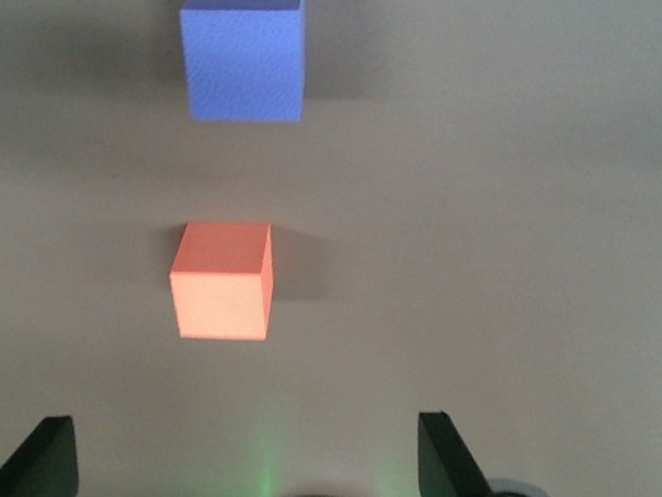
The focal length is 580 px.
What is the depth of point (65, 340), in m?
0.517
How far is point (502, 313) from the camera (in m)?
0.461
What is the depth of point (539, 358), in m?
0.487
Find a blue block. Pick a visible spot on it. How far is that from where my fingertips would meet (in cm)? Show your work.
Where the fingertips would meet: at (247, 422), depth ≈ 16.4 cm
Blue block: at (243, 29), depth ≈ 28.8 cm
Ahead = object depth − fingertip depth = 28.8 − 16.4 = 12.4 cm
Right of the fingertips ≈ -1.0 cm
Down from the fingertips ≈ -15.0 cm
Distance = √(ahead² + right² + down²) = √(12.4² + (-1.0)² + (-15.0)²) = 19.5 cm
